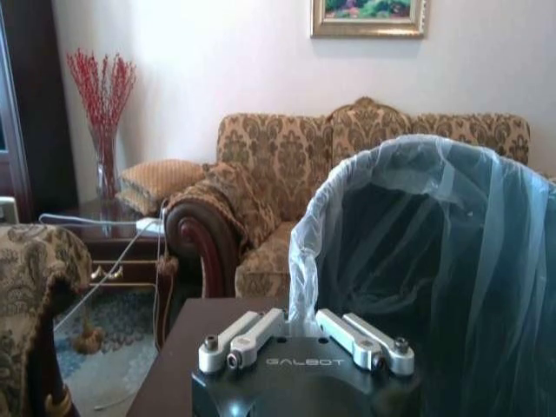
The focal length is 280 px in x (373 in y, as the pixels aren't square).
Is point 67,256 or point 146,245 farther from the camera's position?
point 146,245

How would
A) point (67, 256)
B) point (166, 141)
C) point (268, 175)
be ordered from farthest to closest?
point (166, 141), point (268, 175), point (67, 256)

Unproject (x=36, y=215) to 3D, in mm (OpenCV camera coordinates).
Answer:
(-1580, 24, 1809)

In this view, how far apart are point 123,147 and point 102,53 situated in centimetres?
51.5

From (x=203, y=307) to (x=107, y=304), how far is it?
134.6 centimetres

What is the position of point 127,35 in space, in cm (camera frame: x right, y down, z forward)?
(-111.2, -94.5, 203.1)

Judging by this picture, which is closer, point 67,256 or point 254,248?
point 67,256

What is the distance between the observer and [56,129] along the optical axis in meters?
1.984

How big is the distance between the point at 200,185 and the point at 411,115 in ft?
5.251

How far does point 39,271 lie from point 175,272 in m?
0.603

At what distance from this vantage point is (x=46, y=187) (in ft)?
6.223

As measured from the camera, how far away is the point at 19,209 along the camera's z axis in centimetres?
178.3

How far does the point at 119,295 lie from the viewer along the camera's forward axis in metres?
1.909

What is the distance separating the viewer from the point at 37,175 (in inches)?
72.32

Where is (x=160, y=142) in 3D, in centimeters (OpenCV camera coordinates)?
(-91.4, -38.5, 213.1)

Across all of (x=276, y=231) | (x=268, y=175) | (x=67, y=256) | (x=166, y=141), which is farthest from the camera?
(x=166, y=141)

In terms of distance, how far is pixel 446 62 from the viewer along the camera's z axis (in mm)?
2071

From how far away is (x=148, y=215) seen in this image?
163.5 centimetres

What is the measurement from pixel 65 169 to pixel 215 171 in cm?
142.2

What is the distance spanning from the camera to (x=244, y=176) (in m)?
1.530

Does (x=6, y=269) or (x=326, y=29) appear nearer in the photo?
(x=6, y=269)

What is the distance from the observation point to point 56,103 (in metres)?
1.994

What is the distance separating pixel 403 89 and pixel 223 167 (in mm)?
1456
